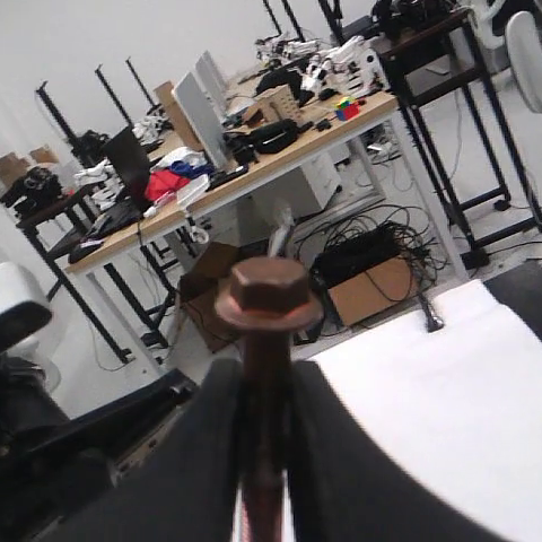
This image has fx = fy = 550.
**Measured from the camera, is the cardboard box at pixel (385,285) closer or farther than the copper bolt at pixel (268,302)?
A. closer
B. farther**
B.

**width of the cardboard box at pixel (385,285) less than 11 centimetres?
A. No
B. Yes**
A.

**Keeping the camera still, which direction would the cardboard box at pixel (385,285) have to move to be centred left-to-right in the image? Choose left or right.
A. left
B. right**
A.

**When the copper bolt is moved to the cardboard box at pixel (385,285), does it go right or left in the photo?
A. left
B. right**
B.

